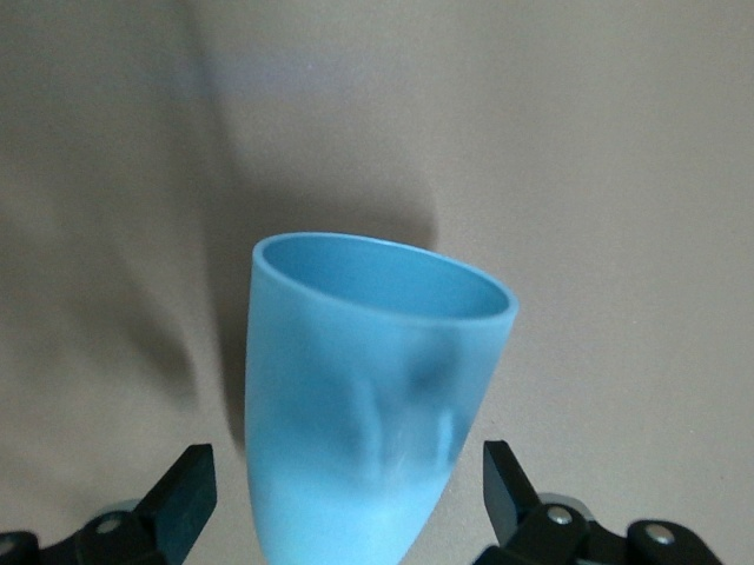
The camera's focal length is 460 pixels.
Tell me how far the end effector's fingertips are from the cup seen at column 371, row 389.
6.6 centimeters.

